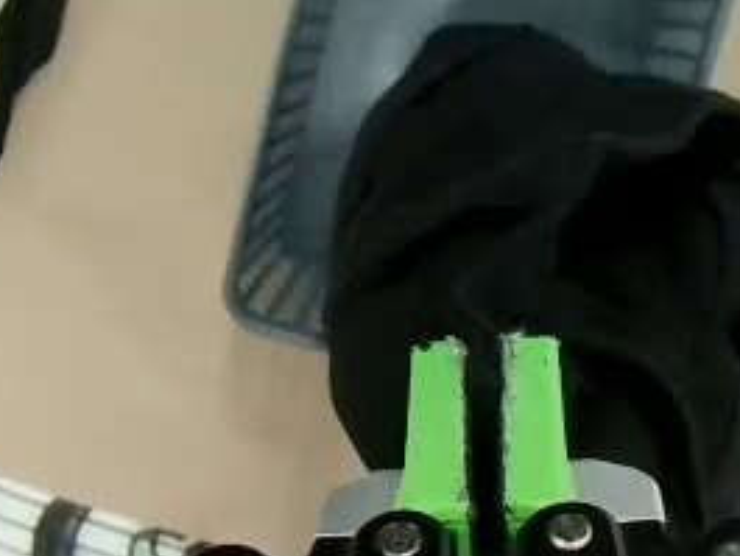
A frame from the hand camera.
| depth to point [157, 143] (mm) | 658 |
| depth to the basket at [347, 60] (mm) | 633 |
| depth to point [135, 129] (mm) | 657 |
